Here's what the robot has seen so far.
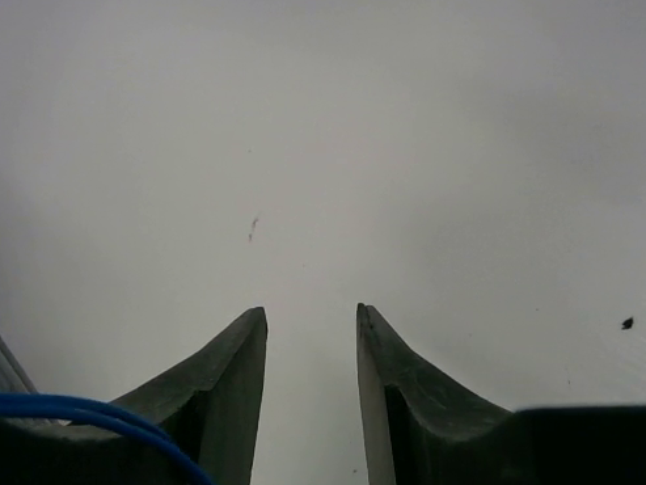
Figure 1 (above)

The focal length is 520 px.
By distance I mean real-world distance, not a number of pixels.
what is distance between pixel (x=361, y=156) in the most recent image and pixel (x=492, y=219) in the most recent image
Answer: 72 mm.
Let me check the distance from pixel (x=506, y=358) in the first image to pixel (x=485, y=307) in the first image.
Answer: 21 mm.
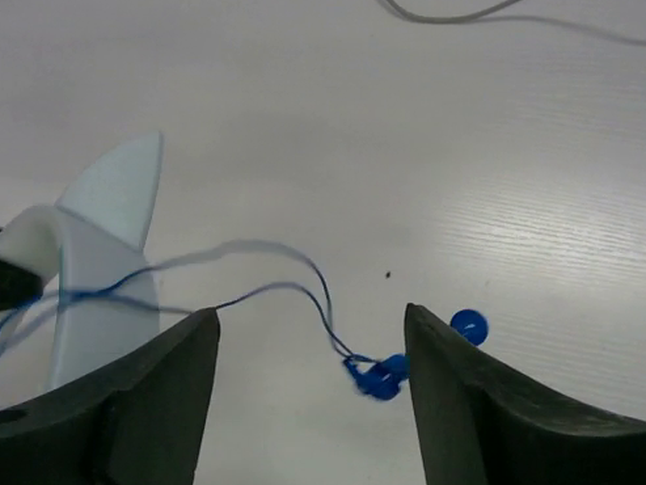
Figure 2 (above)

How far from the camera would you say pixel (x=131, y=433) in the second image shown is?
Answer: 86 mm.
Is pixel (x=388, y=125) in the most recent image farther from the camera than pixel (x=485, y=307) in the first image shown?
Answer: Yes.
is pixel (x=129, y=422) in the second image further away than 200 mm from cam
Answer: No.
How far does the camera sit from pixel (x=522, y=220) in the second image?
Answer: 359 mm.
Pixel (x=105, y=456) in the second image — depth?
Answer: 76 mm.
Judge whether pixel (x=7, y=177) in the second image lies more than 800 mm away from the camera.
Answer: No.
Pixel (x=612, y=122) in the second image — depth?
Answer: 360 mm.
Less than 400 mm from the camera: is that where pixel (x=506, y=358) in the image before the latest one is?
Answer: Yes.
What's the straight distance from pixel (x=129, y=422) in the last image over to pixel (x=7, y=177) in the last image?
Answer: 470 mm.
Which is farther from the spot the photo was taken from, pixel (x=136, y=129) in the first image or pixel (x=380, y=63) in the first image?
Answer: Pixel (x=136, y=129) in the first image.
